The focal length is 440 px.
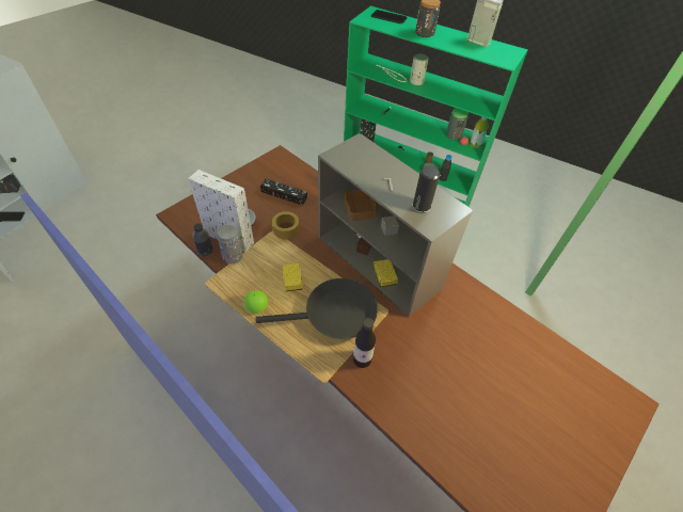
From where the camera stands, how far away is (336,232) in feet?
5.649

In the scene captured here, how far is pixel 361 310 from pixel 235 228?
52.5 cm

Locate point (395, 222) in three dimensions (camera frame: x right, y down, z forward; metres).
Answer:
(0.178, -0.111, 1.436)

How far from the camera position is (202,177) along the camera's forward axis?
1480 millimetres

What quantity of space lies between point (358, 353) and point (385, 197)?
47.5 centimetres

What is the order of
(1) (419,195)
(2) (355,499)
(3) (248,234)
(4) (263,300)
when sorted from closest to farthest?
(1) (419,195) < (4) (263,300) < (3) (248,234) < (2) (355,499)

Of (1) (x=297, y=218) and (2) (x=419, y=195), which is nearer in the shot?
(2) (x=419, y=195)

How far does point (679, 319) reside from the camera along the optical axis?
92.42 inches

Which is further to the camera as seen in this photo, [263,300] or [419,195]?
[263,300]

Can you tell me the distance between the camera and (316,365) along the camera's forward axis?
4.507 ft

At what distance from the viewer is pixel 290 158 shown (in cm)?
201.0

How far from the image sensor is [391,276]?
155.6 centimetres

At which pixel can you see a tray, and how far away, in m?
(360, 205), 1.539 m

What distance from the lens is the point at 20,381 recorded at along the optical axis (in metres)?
1.996

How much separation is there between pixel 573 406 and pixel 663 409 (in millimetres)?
1094

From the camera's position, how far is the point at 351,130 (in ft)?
8.017

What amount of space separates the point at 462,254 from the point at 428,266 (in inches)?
53.33

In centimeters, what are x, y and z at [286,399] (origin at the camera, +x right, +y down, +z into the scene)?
(-25.1, 65.6, 199.1)

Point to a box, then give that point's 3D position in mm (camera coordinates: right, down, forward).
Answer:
(284, 191), at (-237, -268, 1811)
